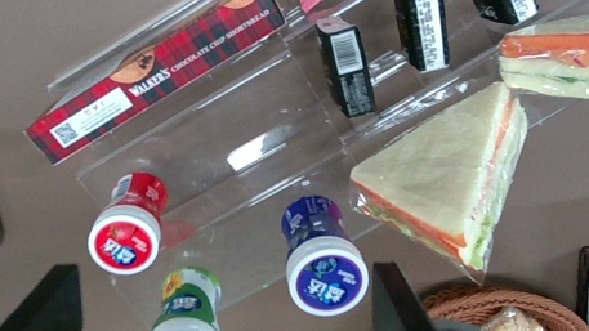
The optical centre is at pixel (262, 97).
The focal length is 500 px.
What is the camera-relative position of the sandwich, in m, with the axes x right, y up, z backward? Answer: (0.221, 0.025, -0.335)
